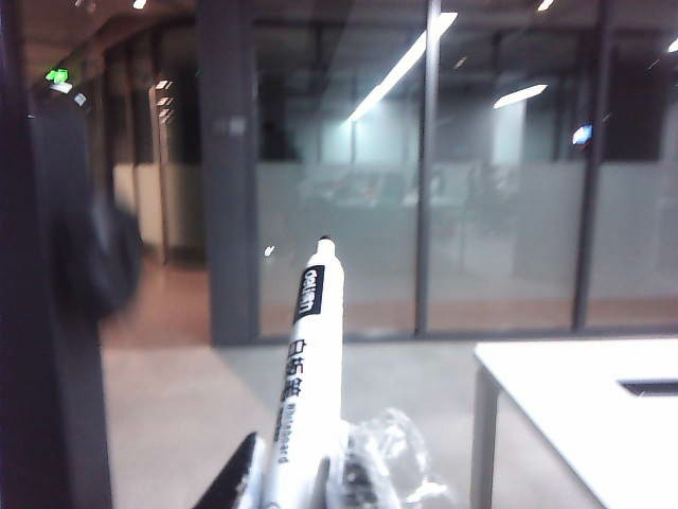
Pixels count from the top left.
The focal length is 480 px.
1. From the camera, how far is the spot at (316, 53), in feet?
Approximately 8.9 ft
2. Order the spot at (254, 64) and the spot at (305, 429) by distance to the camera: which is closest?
The spot at (305, 429)
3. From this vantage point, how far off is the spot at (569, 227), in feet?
Approximately 9.7 ft
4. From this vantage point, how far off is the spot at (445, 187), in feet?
Approximately 9.4 ft
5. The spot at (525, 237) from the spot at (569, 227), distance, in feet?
Approximately 0.9 ft
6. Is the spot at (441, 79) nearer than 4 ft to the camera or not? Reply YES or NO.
NO
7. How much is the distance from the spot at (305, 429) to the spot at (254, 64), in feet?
Approximately 9.2 ft
